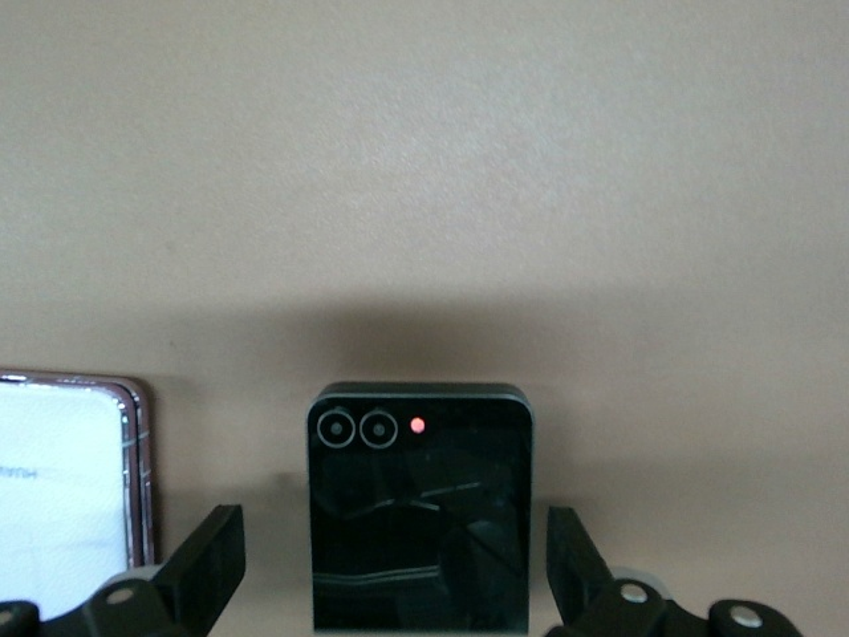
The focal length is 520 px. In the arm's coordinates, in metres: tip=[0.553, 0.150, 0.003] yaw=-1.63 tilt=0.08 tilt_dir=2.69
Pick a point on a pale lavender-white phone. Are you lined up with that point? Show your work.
Pale lavender-white phone: at (66, 478)
Spot straight below the gripper: (396, 518)
Error right in the image ≈ -0.104 m
Error up in the image ≈ 0.016 m
Image right, in the arm's axes = (cos(yaw), sin(yaw)) = (cos(-1.63), sin(-1.63)) = (-0.059, -0.998)
Image up, in the arm's axes = (-sin(yaw), cos(yaw)) = (0.998, -0.059)
Move = error right * image right + error up * image up = -0.104 * (-0.059, -0.998) + 0.016 * (0.998, -0.059) = (0.022, 0.103) m
New position = tip + move = (0.553, 0.150) + (0.022, 0.103) = (0.575, 0.253) m
Length of the move = sqrt(0.022^2 + 0.103^2) = 0.105 m
Lined up (within 0.02 m)? 0.105 >= 0.02, so no
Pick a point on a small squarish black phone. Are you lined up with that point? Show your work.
Small squarish black phone: at (421, 511)
Spot straight below the gripper: (396, 518)
Error right in the image ≈ 0.008 m
Error up in the image ≈ 0.005 m
Image right, in the arm's axes = (cos(yaw), sin(yaw)) = (cos(-1.63), sin(-1.63)) = (-0.059, -0.998)
Image up, in the arm's axes = (-sin(yaw), cos(yaw)) = (0.998, -0.059)
Move = error right * image right + error up * image up = 0.008 * (-0.059, -0.998) + 0.005 * (0.998, -0.059) = (0.005, -0.008) m
New position = tip + move = (0.553, 0.150) + (0.005, -0.008) = (0.558, 0.142) m
Length of the move = sqrt(0.005^2 + (-0.008)^2) = 0.009 m
Lined up (within 0.02 m)? 0.009 < 0.02, so yes
